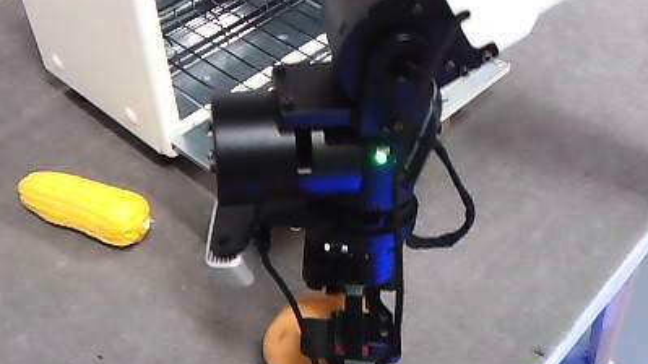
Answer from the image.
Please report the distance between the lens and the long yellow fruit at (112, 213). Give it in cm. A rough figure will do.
Approximately 60 cm
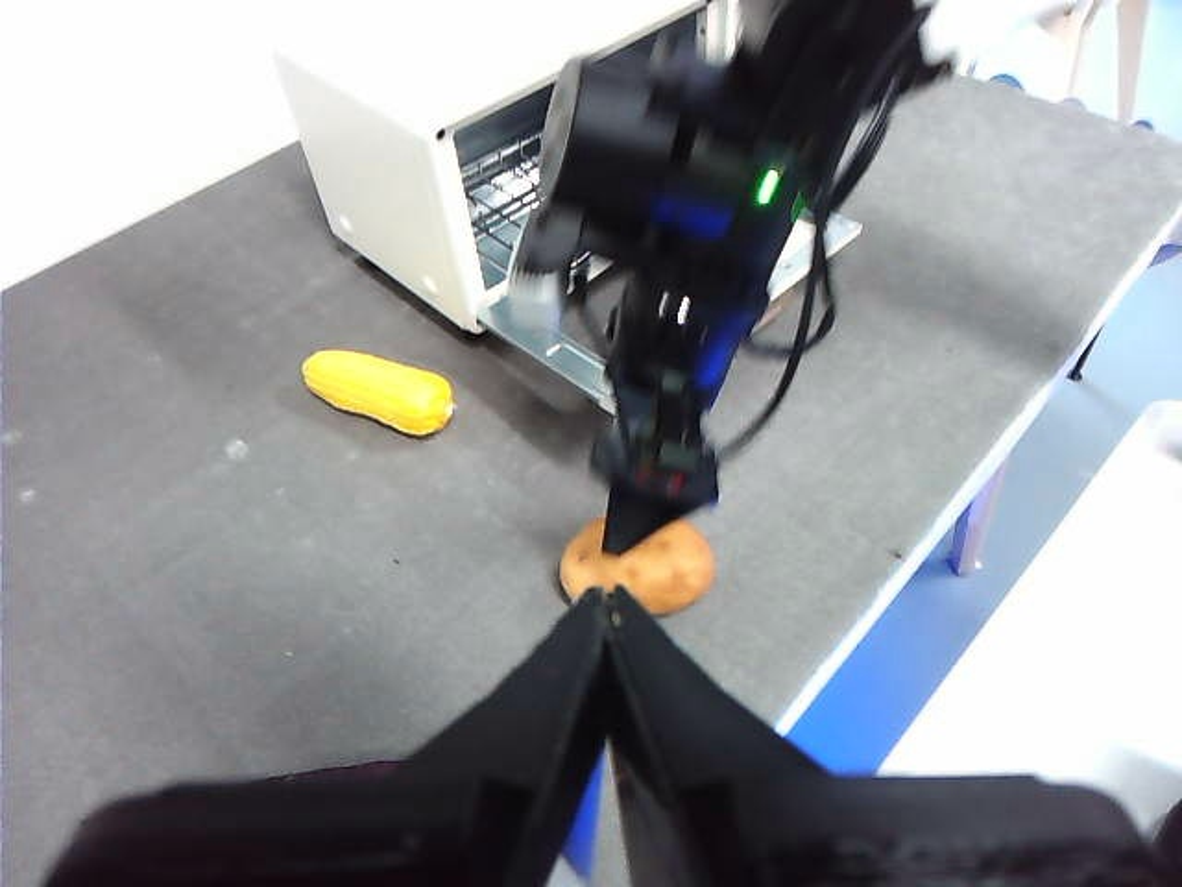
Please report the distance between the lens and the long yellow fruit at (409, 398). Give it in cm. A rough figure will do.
Approximately 60 cm
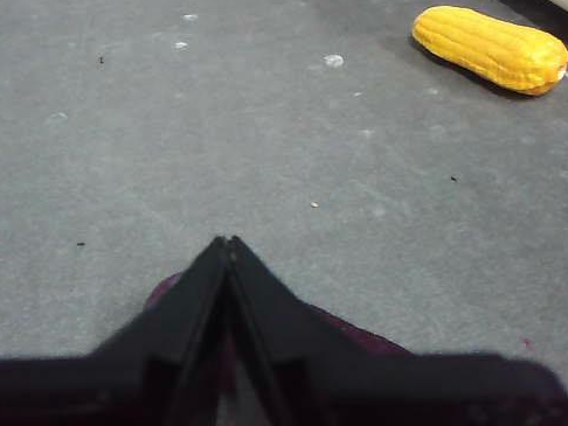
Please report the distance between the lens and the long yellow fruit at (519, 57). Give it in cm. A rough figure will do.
Approximately 36 cm
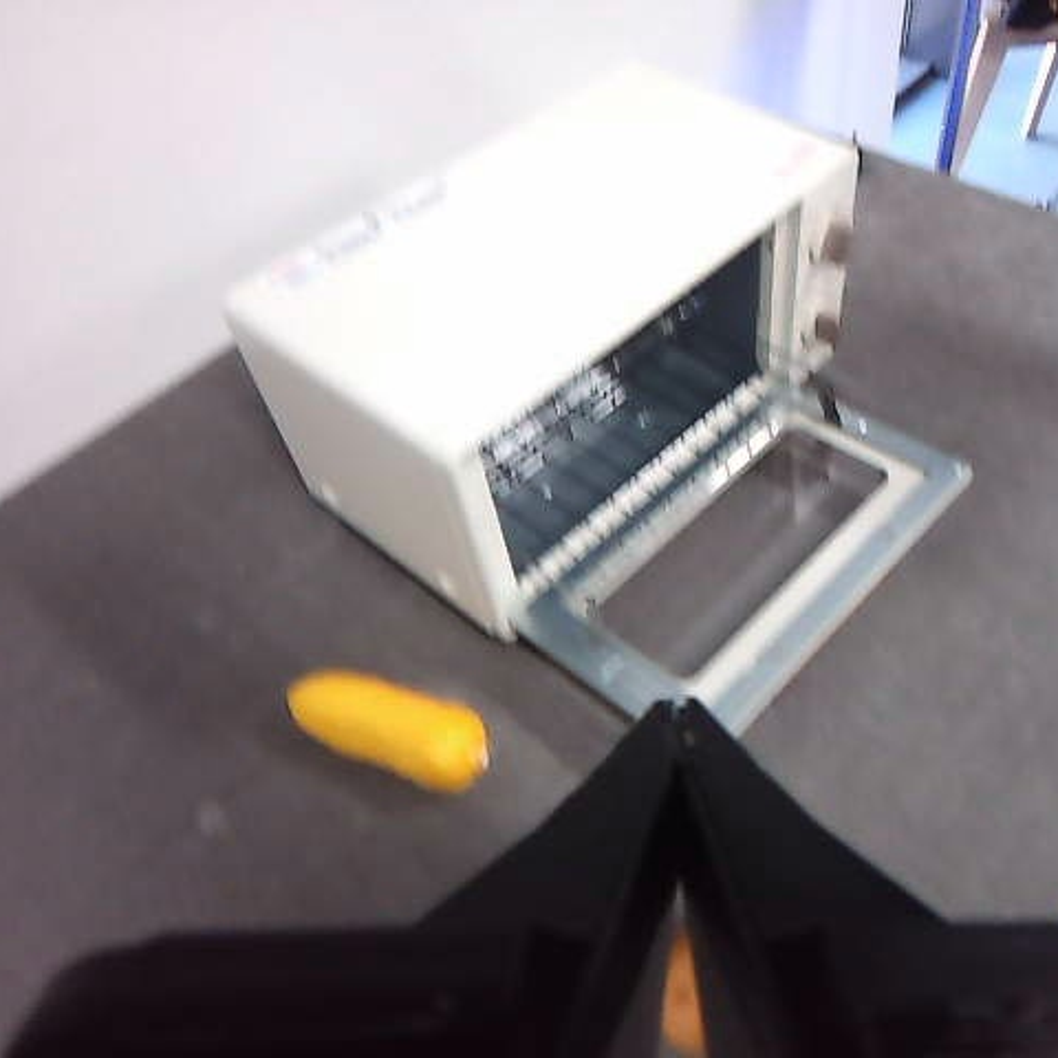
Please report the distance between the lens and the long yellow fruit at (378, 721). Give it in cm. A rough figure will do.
Approximately 59 cm
